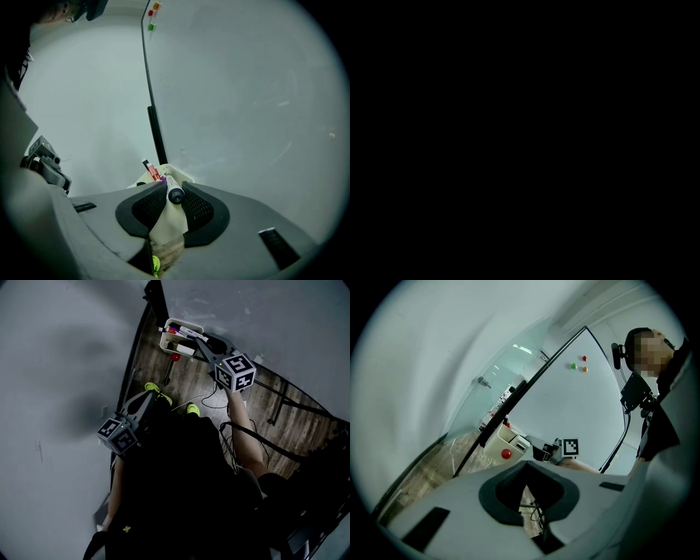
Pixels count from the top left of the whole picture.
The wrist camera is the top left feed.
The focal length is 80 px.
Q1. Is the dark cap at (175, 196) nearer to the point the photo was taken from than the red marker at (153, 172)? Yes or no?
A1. yes

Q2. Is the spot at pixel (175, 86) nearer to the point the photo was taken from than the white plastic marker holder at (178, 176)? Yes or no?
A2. yes

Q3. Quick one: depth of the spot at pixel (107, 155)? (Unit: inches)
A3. approximately 9.5 in

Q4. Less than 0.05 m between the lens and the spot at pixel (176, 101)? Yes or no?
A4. no

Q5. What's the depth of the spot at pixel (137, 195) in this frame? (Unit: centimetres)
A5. approximately 6.2 cm

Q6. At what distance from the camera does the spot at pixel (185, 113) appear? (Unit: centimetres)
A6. approximately 10.2 cm

